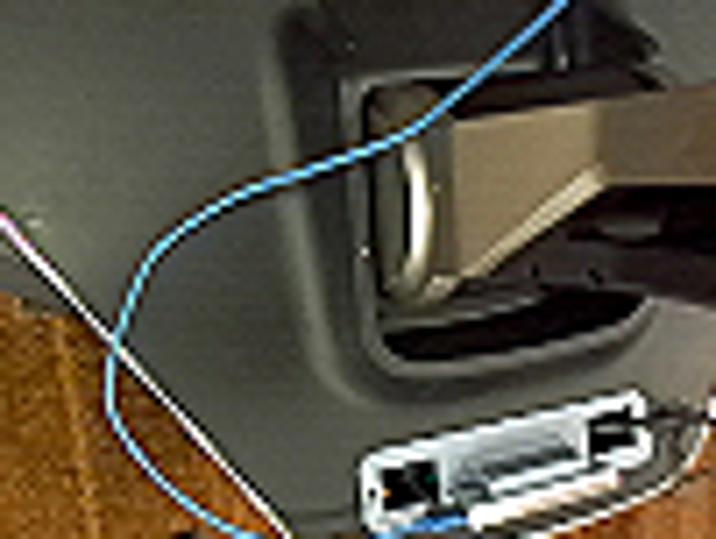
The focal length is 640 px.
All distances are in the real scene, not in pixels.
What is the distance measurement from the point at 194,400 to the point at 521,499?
0.696ft

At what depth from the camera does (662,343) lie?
49.2 centimetres

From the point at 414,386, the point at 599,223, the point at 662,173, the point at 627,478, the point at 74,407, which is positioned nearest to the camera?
the point at 662,173

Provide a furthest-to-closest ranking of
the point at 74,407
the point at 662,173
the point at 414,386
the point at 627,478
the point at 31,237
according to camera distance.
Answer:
the point at 74,407 > the point at 627,478 > the point at 414,386 > the point at 31,237 > the point at 662,173

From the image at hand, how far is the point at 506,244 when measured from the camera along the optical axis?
29.3 cm

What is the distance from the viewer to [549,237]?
0.936ft

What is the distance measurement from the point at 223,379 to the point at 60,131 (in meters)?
0.17

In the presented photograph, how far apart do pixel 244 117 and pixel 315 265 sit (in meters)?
0.10

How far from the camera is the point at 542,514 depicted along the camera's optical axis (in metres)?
0.45

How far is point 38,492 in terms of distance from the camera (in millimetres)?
654

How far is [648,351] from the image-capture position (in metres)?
0.49

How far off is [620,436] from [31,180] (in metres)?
0.43

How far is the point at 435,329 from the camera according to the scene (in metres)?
0.45

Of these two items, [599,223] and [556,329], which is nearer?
[599,223]

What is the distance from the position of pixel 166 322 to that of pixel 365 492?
166 mm

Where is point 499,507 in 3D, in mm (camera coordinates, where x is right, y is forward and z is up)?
(86, 406, -147)

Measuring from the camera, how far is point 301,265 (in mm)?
384

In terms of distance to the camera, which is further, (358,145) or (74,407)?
(74,407)

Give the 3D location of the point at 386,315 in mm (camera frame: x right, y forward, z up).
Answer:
(18, 449, -32)

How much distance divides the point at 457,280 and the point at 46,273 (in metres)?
0.22

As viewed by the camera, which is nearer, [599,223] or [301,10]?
[599,223]

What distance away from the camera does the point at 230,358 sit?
1.221ft

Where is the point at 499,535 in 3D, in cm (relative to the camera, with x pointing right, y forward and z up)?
(9.4, 44.1, -18.0)
